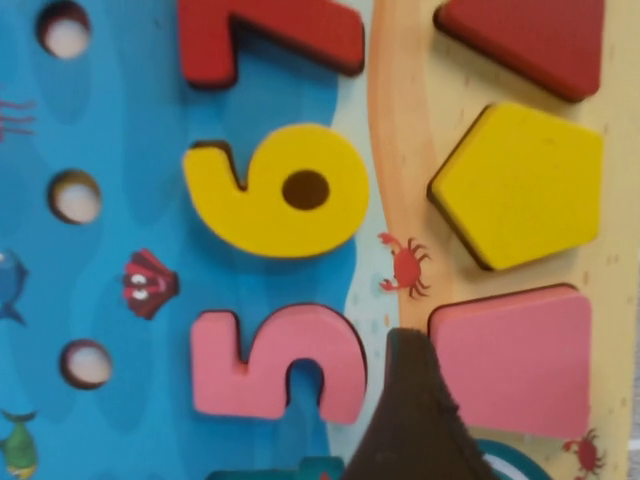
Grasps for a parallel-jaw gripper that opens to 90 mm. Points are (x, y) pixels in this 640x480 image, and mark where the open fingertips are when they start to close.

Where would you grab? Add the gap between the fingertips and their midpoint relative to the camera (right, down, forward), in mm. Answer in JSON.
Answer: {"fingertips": [[164, 322], [393, 400]], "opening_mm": 55, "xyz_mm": [-10, 26, 139]}

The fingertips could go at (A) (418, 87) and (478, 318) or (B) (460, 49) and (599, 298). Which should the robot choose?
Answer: B

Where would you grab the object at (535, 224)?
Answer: [[500, 319], [530, 51]]

